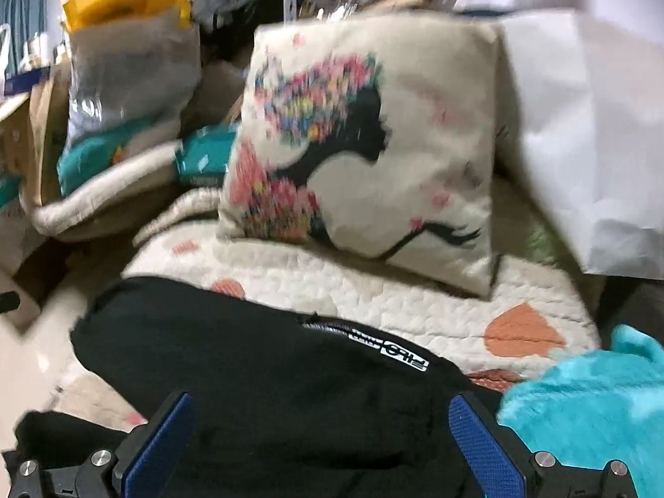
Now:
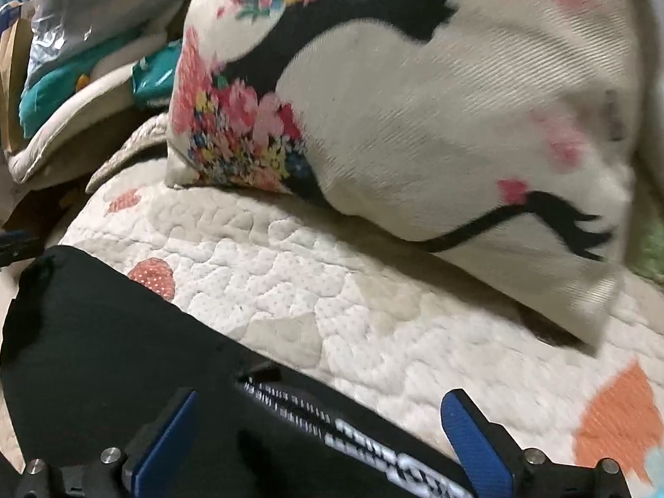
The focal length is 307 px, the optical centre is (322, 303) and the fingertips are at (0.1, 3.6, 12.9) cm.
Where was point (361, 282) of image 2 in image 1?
[351, 280]
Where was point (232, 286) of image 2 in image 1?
[282, 288]
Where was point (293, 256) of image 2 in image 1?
[314, 272]
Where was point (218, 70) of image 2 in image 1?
[271, 171]
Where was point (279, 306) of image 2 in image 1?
[310, 294]
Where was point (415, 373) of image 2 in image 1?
[386, 316]
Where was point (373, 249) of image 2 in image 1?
[355, 265]
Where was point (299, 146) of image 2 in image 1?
[318, 213]
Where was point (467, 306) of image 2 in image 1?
[408, 285]
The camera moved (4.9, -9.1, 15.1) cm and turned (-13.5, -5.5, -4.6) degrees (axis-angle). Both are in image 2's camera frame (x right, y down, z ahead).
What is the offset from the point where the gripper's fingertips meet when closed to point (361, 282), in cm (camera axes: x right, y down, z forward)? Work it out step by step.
In image 1: (351, 280)
Lens distortion: small
Without the rotation = (351, 280) rotated by (13.5, 5.5, 4.6) degrees = (388, 207)
Shift in y = 207 - 282 = -75 px
Pixels from centre = 207 - 303 = -96 px
Depth = (focal length * move down - pixels from centre * move ahead) / shift = (307 * (-9.1) - (-96) * 15.1) / (-75) = (-2793.7 - (-1449.6)) / (-75) = -1344.1 / (-75) = 17.9 cm
Right of the camera = (x - centre x) * depth / focal length = (361 - 322) * 17.9 / 307 = 2.3 cm
Down from the camera = (y - centre y) * depth / focal length = (282 - 303) * 17.9 / 307 = -1.2 cm
From the fingertips = (right, down, depth) - fingertips = (2.3, -1.2, 17.9) - (0.1, 3.6, 12.9) = (2.2, -4.8, 5.0) cm
If I closed now, would that point be between the fingertips? no
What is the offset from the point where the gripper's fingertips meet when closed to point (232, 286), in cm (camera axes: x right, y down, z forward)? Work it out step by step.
In image 1: (282, 288)
Lens distortion: small
Without the rotation = (282, 288) rotated by (13.5, 5.5, 4.6) degrees = (315, 212)
Shift in x = 315 - 232 = 83 px
Pixels from centre = 315 - 322 = -7 px
Depth = (focal length * move right - pixels from centre * move ahead) / shift = (307 * 4.9 - (-7) * 15.1) / 83 = (1504.3 - (-105.7)) / 83 = 1610 / 83 = 19.4 cm
Right of the camera ~ -5.9 cm
Down from the camera ~ -1.1 cm
From the fingertips = (right, down, depth) - fingertips = (-5.9, -1.1, 19.4) - (0.1, 3.6, 12.9) = (-6.0, -4.7, 6.5) cm
If I closed now, would that point be between the fingertips? no
